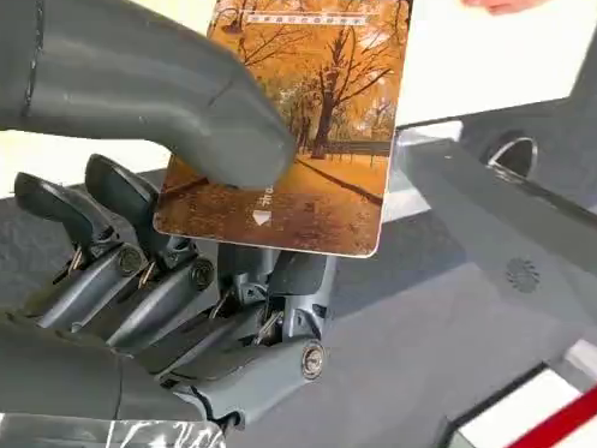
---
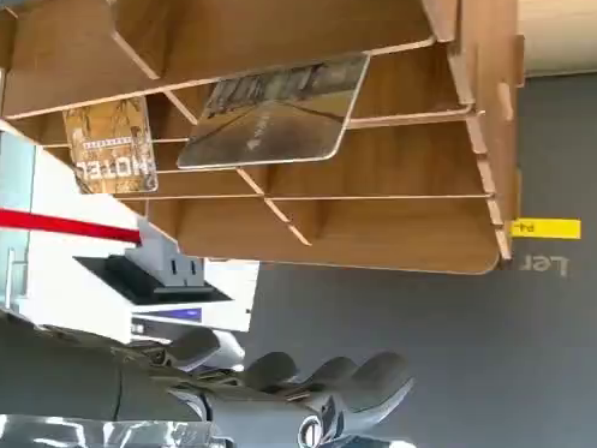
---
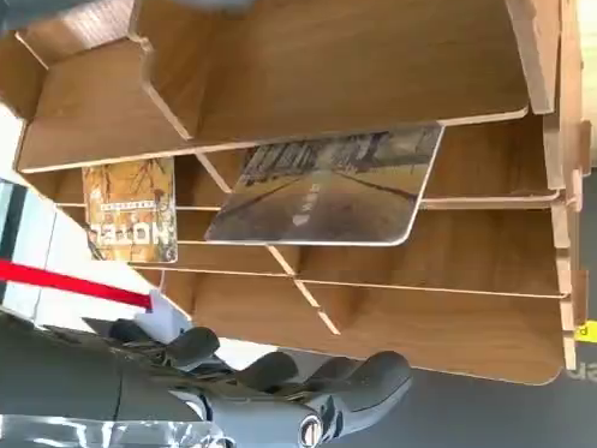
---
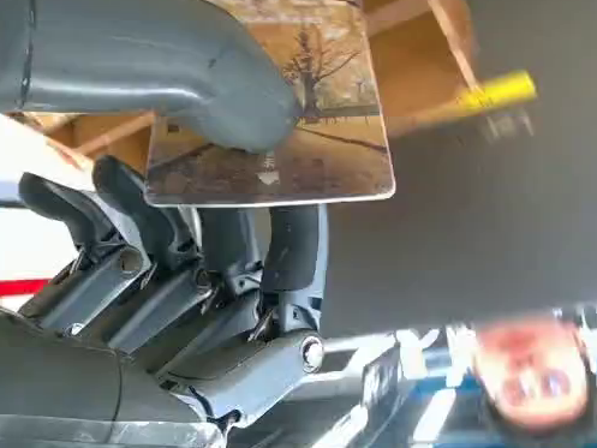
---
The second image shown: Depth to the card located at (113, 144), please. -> It's 0.23 m away.
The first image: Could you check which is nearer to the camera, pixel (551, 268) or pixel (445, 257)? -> Pixel (551, 268) is nearer the lens.
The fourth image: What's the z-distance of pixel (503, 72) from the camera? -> Approximately 0.34 m.
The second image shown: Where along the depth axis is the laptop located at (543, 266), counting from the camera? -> I'd estimate 0.32 m.
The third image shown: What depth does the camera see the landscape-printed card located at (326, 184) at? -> I'd say 0.13 m.
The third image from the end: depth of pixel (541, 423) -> The depth is 0.30 m.
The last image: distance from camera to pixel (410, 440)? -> It's 4.38 m away.
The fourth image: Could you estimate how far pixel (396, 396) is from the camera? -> The camera is 5.51 m from pixel (396, 396).
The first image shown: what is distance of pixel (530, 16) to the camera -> 0.42 m, roughly.
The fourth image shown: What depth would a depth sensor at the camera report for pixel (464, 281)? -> Looks like 0.32 m.
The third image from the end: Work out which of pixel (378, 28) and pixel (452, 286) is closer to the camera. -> Pixel (378, 28) is nearer the lens.
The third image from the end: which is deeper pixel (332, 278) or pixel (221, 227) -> pixel (332, 278)
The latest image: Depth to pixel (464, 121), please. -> The depth is 0.34 m.
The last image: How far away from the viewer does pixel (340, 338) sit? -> Depth: 0.34 m.
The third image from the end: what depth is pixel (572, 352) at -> It's roughly 0.30 m from the lens.
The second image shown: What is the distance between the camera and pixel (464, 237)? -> Estimated at 0.25 m.
